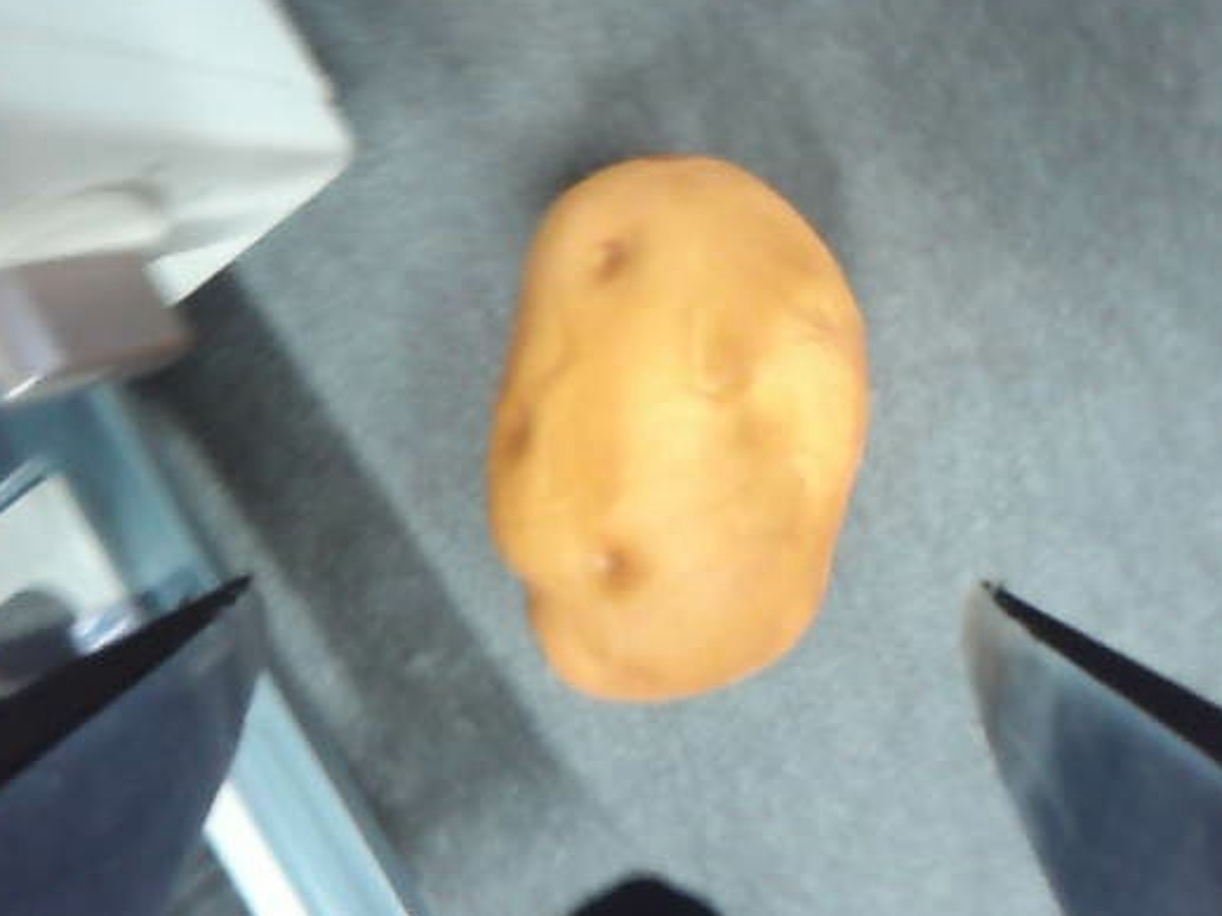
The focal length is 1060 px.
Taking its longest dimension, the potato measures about 9 cm.
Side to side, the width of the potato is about 6 cm.
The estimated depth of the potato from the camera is 16 cm.
